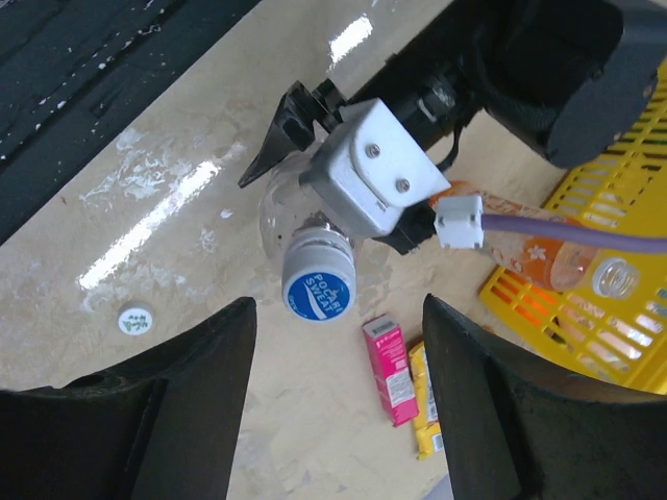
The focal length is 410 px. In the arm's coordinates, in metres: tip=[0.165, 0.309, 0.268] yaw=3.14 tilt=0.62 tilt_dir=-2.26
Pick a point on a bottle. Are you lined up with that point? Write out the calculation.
Bottle: pixel (306, 249)
Where the gripper would land if it went straight down: (325, 290)
Offset right in the image: about -0.002 m
Offset up in the image: about 0.012 m
Image right, in the arm's axes = (cos(yaw), sin(yaw)) = (cos(3.14), sin(3.14)) = (-1.000, 0.002)
Image up, in the arm's axes = (-sin(yaw), cos(yaw)) = (-0.002, -1.000)
Move = offset right * image right + offset up * image up = -0.002 * (-1.000, 0.002) + 0.012 * (-0.002, -1.000) = (0.002, -0.012) m
Target = tip + move = (0.165, 0.309) + (0.002, -0.012) = (0.167, 0.297) m
Distance to move = sqrt(0.002^2 + (-0.012)^2) = 0.012 m
Lined up (within 0.02 m)? 0.012 < 0.02, so yes
